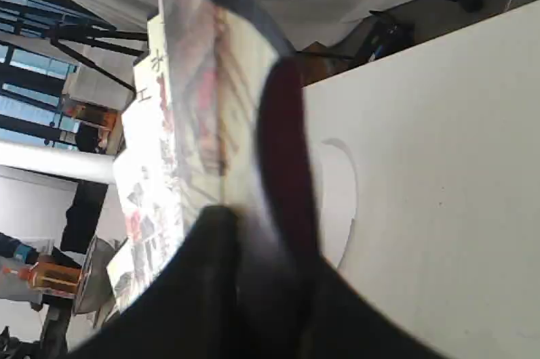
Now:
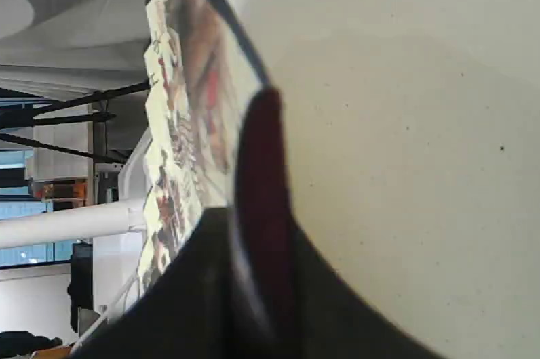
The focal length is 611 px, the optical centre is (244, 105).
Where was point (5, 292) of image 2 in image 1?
[6, 189]
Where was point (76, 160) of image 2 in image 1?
[118, 92]
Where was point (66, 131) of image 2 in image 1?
[115, 59]
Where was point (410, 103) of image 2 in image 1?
out of view
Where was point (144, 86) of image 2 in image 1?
hidden
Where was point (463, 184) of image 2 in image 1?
out of view
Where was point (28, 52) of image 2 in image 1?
out of view
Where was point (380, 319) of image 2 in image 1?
on the gripper
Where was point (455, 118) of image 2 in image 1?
out of view
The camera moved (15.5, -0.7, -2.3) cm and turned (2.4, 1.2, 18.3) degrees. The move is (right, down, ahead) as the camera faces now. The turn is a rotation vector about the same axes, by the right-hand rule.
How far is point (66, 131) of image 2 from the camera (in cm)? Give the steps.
Match in image 1: (115, 59)
Lens distortion: small
Corrected for the turn = (115, 59) rotated by (-2.4, -1.2, -18.3) degrees = (98, 129)
Disparity in x = 98 - 66 = 32 px
Pixels from centre = 98 - 244 = -146 px
Depth = (focal length × move right - pixels from centre × move ahead) / disparity = (611 × 15.5 - (-146) × (-2.3)) / 32 = (9470.5 - 335.8) / 32 = 9134.7 / 32 = 285.5 cm
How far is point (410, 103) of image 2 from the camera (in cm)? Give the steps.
Match in image 1: out of view, so can't triangulate
Estimated depth ≈ 20.0 cm
